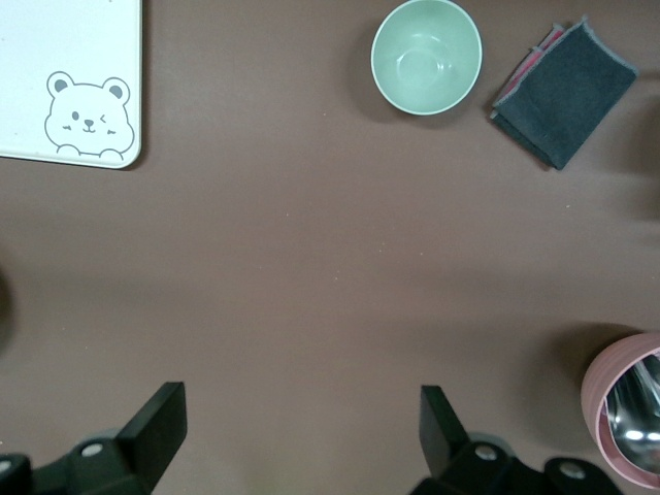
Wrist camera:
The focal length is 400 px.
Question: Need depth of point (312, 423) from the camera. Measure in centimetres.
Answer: Approx. 57.8 cm

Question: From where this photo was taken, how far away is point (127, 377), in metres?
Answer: Approx. 0.575 m

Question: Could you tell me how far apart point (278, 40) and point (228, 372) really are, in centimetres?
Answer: Approx. 44.5 cm

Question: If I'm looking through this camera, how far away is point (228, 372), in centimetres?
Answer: Approx. 56.8 cm

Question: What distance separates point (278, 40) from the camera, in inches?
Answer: Approx. 18.8 in

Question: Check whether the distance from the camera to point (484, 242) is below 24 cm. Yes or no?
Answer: No

